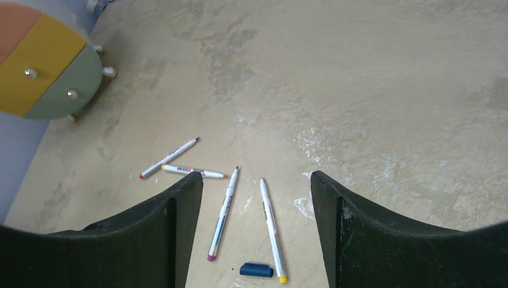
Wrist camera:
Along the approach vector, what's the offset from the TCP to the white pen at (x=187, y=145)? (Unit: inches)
7.6
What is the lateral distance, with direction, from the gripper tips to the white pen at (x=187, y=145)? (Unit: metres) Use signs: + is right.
-0.116
